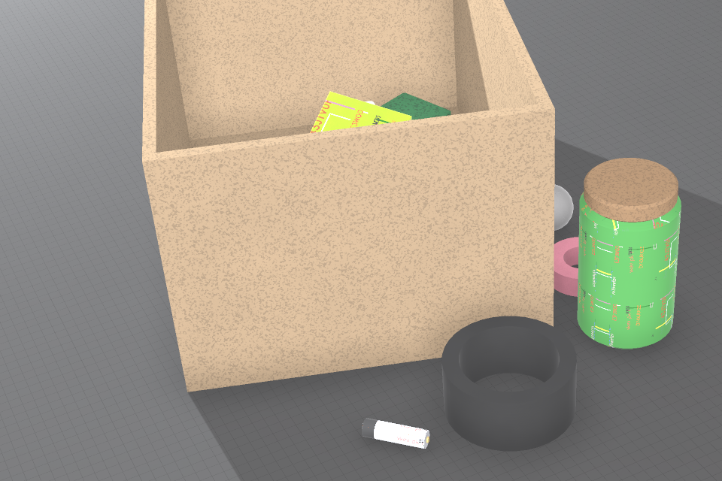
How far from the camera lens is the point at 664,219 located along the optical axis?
1052 mm

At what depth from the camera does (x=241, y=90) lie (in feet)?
4.625

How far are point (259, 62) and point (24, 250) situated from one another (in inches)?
11.78

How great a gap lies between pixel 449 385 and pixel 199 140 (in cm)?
50.5

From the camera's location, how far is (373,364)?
1127 mm

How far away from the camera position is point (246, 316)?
1.083 m

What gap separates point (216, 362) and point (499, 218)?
253 mm

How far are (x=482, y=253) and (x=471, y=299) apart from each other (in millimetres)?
45

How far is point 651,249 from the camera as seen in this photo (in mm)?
1058

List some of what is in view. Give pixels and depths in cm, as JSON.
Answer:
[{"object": "battery", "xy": [395, 433], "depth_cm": 104.5}]

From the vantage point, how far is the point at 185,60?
1383 millimetres

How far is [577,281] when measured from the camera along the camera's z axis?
1173mm

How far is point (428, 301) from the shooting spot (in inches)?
43.14

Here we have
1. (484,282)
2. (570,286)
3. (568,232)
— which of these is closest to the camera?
(484,282)

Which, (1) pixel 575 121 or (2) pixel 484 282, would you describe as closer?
(2) pixel 484 282

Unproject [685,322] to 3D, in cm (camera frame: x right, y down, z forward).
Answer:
(26.7, 6.7, 114.4)

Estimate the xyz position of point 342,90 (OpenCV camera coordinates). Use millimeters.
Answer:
(-19, -154, 1424)

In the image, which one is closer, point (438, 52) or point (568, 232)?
point (568, 232)
